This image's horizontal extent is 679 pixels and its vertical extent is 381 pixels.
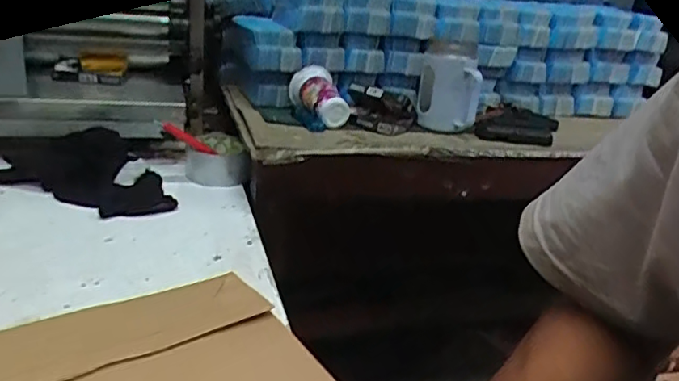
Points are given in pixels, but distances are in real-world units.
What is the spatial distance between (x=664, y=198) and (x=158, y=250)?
1.610ft

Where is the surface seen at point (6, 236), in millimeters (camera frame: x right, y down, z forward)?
(-360, 50, 647)

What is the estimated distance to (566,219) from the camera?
38.2cm

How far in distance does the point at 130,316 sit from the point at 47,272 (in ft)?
0.571

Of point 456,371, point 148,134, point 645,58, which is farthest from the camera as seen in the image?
point 456,371

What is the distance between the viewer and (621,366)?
0.391 meters

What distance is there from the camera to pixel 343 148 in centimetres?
76.0

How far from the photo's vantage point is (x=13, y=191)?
2.459 feet

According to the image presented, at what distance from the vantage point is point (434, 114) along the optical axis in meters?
0.891

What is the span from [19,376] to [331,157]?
0.435 meters

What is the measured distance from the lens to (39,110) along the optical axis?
2.757 ft

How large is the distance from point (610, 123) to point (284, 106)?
0.627m

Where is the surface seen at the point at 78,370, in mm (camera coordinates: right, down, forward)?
(-186, 128, 426)

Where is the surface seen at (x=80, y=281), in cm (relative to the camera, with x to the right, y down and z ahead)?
(-25.0, 8.8, 57.8)

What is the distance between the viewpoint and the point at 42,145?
0.838 m

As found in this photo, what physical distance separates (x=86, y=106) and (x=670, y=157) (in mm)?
736

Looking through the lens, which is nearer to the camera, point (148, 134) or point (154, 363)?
point (154, 363)

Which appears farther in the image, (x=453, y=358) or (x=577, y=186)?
(x=453, y=358)

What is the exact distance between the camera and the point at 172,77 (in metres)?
1.009

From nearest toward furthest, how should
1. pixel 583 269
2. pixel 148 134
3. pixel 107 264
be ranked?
pixel 583 269, pixel 107 264, pixel 148 134

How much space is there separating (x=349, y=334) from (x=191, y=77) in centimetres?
70.4

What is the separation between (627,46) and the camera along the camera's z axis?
1.063 metres

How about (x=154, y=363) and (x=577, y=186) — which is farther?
(x=154, y=363)
